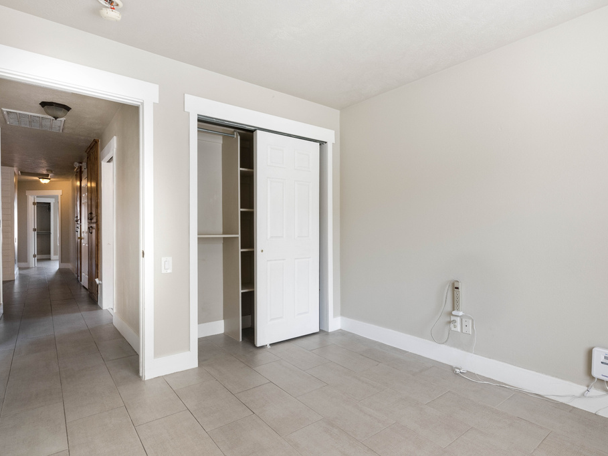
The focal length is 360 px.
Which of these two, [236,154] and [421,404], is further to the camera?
[236,154]

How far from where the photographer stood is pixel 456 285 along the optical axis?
3.02 m

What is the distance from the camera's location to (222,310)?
417 centimetres

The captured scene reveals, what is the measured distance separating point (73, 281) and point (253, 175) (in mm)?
6103

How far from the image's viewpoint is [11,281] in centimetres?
785

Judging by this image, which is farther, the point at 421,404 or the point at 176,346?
the point at 176,346

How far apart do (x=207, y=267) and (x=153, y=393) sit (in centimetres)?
168

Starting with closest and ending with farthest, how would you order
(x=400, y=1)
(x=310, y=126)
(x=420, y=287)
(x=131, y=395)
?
(x=400, y=1)
(x=131, y=395)
(x=420, y=287)
(x=310, y=126)

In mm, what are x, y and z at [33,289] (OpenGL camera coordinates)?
(-5038, -1153, -6873)

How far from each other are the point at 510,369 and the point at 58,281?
28.6ft

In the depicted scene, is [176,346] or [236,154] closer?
[176,346]

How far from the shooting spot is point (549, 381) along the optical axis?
2481 mm

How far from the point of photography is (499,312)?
9.09 ft

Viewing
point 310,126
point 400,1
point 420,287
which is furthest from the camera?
point 310,126

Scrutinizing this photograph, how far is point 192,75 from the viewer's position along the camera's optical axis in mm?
3133

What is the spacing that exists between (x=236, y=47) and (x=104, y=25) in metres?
0.90

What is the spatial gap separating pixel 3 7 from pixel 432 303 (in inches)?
150

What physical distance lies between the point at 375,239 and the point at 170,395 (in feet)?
7.72

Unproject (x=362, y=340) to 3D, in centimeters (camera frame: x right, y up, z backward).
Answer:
(63, -120, -380)

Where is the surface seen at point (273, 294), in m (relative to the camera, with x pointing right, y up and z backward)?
(-0.31, -0.69, -3.72)

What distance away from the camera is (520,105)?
104 inches

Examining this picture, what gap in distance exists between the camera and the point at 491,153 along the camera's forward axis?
281 cm

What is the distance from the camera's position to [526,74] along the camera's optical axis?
2.60m
